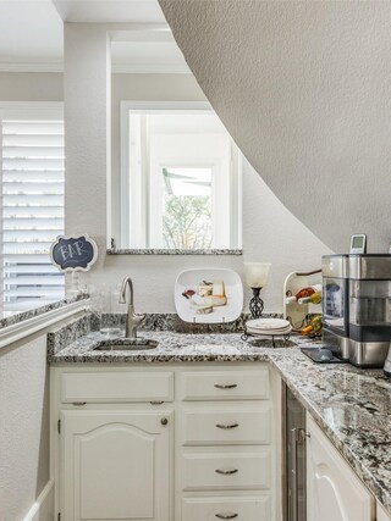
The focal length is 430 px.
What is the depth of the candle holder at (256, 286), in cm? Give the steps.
Edges: (257, 261), (257, 318)
True span: about 31.3 cm
Span in the image = 318 - 261 = 57 px
Depth = focal length * true span / span in the image = 430 * 31.3 / 57 = 236.1 cm
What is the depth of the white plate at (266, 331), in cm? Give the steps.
Edges: (245, 331), (291, 331)
True span: about 22.7 cm
Span in the image = 291 - 245 = 46 px
Depth = focal length * true span / span in the image = 430 * 22.7 / 46 = 212.2 cm
